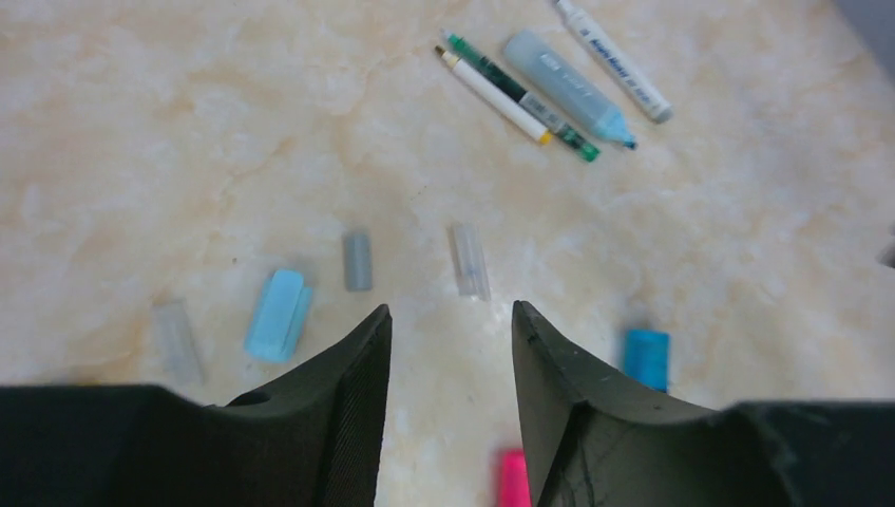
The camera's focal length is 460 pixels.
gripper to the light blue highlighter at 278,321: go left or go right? Pretty sure it's left.
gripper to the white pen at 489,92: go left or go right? Pretty sure it's right.
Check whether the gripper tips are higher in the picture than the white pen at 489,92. No.
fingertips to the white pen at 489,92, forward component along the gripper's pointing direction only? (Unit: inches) Something like 6.6 inches.
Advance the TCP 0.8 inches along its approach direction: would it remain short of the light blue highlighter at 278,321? Yes.
